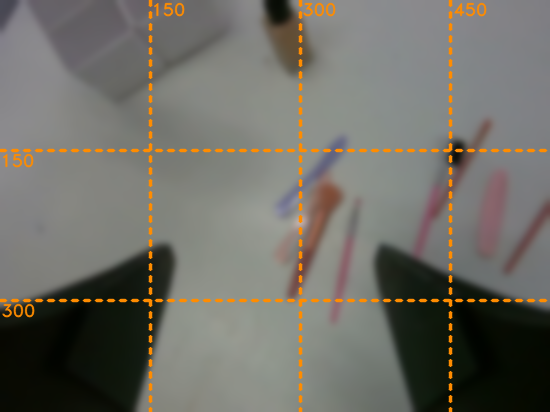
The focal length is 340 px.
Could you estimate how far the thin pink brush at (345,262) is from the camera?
31.7 cm
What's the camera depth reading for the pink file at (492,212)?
29.1 cm
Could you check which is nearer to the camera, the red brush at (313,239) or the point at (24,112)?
the red brush at (313,239)
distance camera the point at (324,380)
29.9 cm
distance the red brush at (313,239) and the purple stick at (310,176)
6.6 cm
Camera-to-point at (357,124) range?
34.8 cm
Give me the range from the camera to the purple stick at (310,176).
34.5 cm
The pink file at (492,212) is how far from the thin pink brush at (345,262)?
13.4 cm
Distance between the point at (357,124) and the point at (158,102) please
24.8 cm
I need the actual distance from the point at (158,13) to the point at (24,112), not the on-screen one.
28.1 cm
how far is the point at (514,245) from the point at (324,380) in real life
20.1 cm
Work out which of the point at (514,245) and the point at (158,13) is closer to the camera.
the point at (514,245)
